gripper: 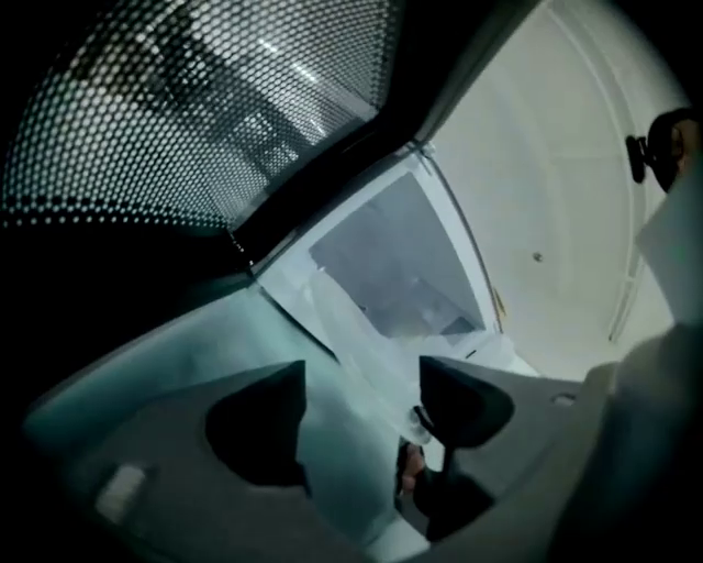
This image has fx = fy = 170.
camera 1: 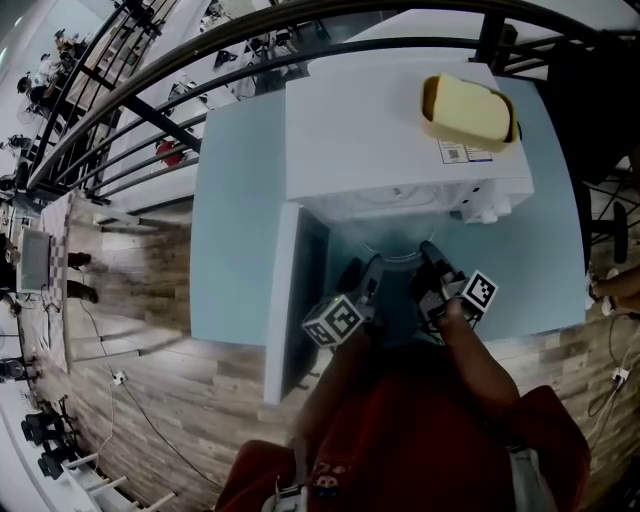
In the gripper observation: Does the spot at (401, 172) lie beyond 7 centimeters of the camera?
Yes.

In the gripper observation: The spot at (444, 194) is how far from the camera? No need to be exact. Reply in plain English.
The spot at (444, 194) has a depth from the camera of 16 centimeters.

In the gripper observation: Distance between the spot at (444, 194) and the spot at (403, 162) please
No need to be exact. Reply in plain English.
Straight-line distance, the spot at (444, 194) to the spot at (403, 162): 6 centimeters.

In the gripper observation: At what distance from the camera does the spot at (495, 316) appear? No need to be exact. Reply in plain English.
The image puts the spot at (495, 316) at a depth of 22 centimeters.

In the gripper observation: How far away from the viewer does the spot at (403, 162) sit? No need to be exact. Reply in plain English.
In camera coordinates, the spot at (403, 162) has a depth of 14 centimeters.

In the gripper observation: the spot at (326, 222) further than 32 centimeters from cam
No.

